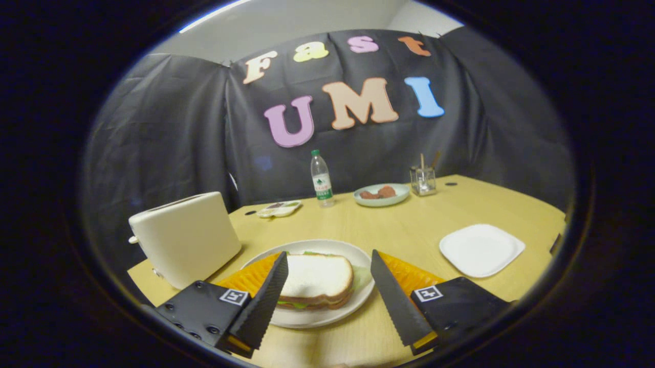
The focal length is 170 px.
Please tell me the depth of the spot at x=240, y=82 as seen from the camera.
886 mm.
Is the gap between the camera and the spot at x=433, y=152 smaller than 580 mm?
No.
For the log: distance between the spot at x=240, y=82 and the spot at x=332, y=294?
1497 mm.
Tell which is farther away: the spot at x=332, y=294 or the spot at x=370, y=146.
The spot at x=370, y=146.
Compute the norm of the vector from the spot at x=455, y=272 to the spot at x=433, y=152.
818 mm.
